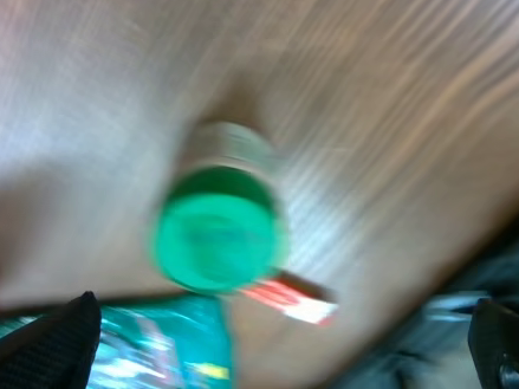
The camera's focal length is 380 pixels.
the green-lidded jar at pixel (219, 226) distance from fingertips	7.5 cm
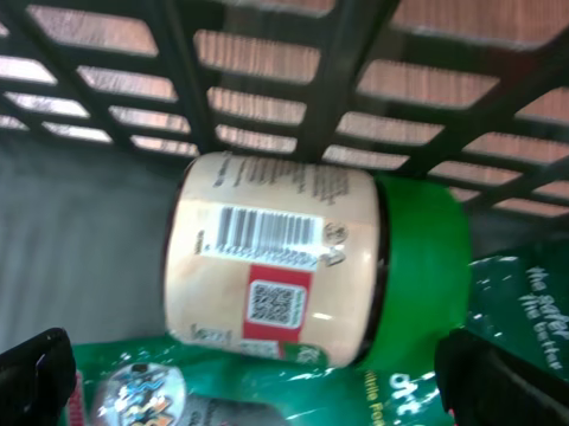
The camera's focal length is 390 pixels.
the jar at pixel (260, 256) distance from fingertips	2.4 cm
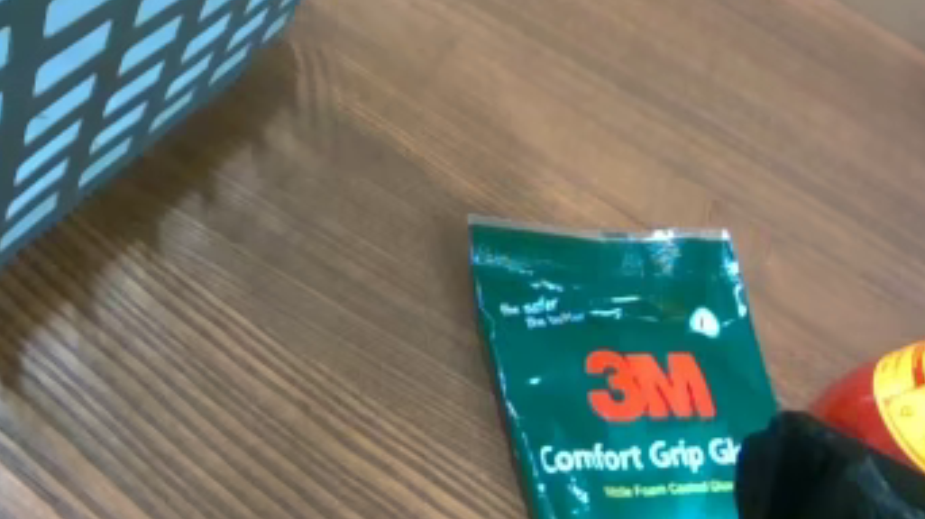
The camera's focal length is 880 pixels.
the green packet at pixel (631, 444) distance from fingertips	29.2 cm
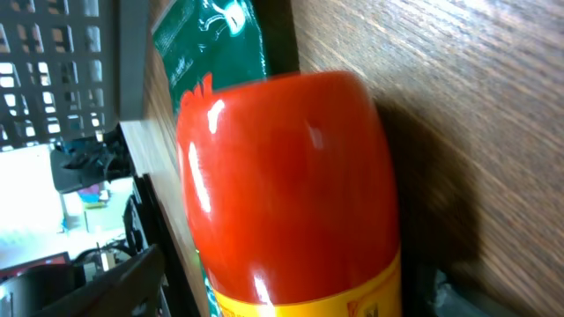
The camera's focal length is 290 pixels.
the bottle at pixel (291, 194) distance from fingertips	3.9 cm
